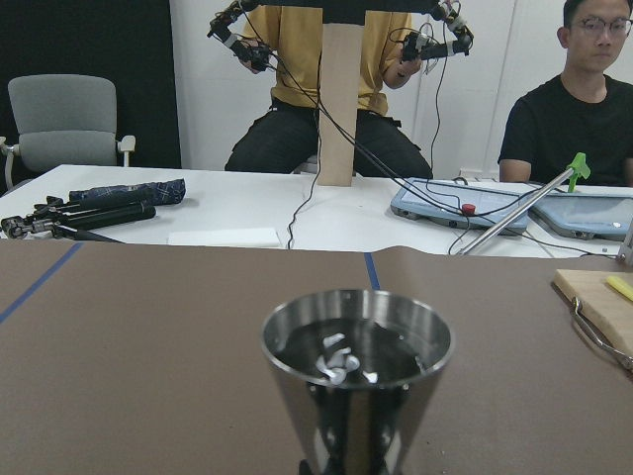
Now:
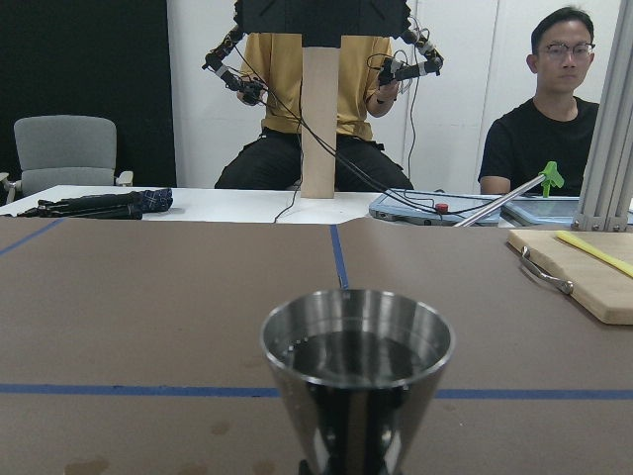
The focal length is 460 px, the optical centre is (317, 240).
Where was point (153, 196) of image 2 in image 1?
[166, 188]
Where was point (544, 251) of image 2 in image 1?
[598, 307]
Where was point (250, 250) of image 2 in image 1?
[286, 295]
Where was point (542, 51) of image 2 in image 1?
[576, 25]
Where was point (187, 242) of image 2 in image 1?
[217, 281]
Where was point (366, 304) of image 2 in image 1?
moved
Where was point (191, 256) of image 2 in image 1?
[225, 304]
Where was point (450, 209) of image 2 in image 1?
[477, 210]
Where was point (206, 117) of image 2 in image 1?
[209, 77]
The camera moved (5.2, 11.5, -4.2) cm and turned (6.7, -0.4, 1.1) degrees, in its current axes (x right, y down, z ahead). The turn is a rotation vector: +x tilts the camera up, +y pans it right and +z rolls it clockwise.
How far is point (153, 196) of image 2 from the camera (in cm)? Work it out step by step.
In image 1: (166, 188)
Lens distortion: small
Without the rotation = (166, 188) rotated by (-6.7, 0.4, -1.1) degrees = (170, 245)
Parallax in y = 245 − 196 = 49 px
Pixels from centre = 245 − 240 = 5 px
Depth = (focal length × move down − pixels from centre × move ahead) / parallax = (460 × 11.5 − 5 × (-4.2)) / 49 = (5290 − (-21)) / 49 = 5311 / 49 = 108.4 cm
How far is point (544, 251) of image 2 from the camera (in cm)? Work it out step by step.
In image 1: (598, 307)
Lens distortion: small
Without the rotation = (598, 307) rotated by (-6.7, 0.4, -1.1) degrees = (611, 358)
Parallax in y = 358 − 251 = 107 px
Pixels from centre = 358 − 240 = 118 px
Depth = (focal length × move down − pixels from centre × move ahead) / parallax = (460 × 11.5 − 118 × (-4.2)) / 107 = (5290 − (-495.6)) / 107 = 5785.6 / 107 = 54.1 cm
